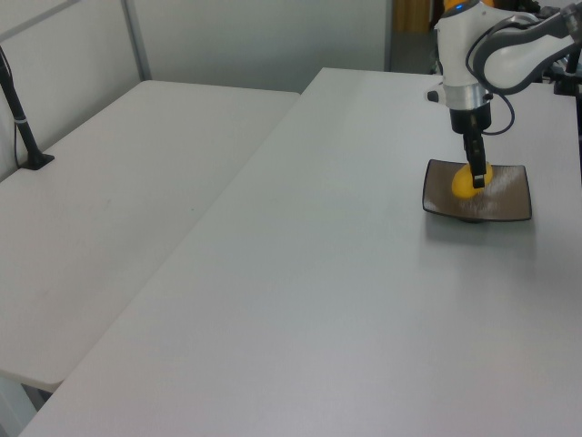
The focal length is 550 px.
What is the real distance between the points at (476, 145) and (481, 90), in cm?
10.8
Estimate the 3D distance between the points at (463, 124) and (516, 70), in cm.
19.8
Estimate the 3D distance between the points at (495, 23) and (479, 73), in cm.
11.3
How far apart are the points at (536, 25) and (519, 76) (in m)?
0.13
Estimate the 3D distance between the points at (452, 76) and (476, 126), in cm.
11.0
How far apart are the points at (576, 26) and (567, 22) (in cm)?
1.4
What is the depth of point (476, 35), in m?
0.97
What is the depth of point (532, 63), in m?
0.87
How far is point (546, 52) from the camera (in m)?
0.86
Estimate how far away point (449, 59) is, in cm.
100.3
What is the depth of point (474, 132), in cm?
107.0
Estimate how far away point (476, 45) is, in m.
0.98
